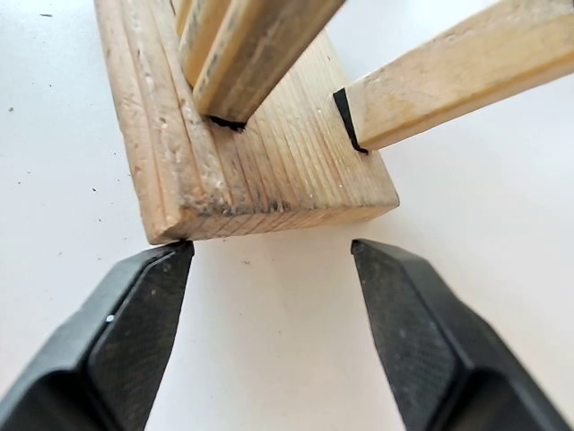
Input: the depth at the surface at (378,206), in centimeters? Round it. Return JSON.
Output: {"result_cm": 14}
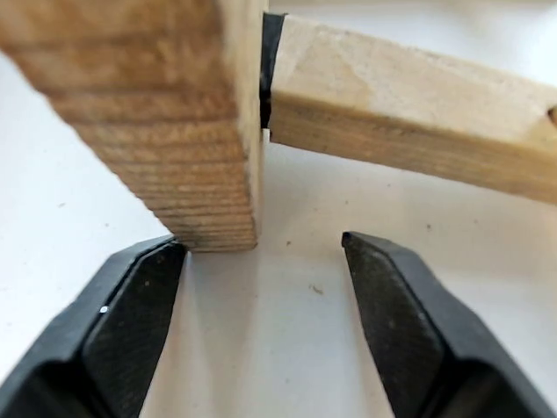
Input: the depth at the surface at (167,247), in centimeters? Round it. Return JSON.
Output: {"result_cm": 8}
